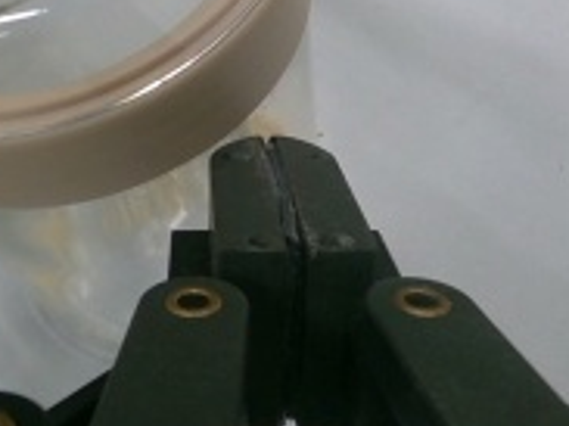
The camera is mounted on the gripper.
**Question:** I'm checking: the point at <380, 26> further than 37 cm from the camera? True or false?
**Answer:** False

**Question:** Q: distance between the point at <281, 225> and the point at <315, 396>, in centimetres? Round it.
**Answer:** Roughly 2 cm in a straight line.

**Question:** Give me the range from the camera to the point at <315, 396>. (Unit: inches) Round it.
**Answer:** 3 in.

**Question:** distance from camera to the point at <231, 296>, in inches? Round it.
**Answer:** It's about 3 in away.

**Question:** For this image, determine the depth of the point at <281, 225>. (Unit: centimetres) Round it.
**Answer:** Approximately 9 cm.

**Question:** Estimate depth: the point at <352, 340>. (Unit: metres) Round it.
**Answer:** Somewhere near 0.08 m.

